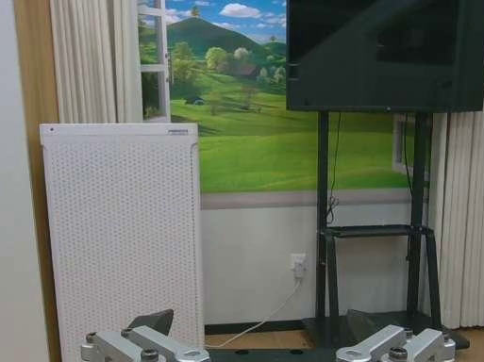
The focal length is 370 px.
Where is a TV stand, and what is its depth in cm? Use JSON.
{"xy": [375, 231], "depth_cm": 176.9}
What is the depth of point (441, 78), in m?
1.70
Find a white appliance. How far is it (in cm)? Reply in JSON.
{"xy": [123, 249], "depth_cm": 139.6}
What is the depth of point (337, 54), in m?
1.61
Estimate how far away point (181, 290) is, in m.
1.44
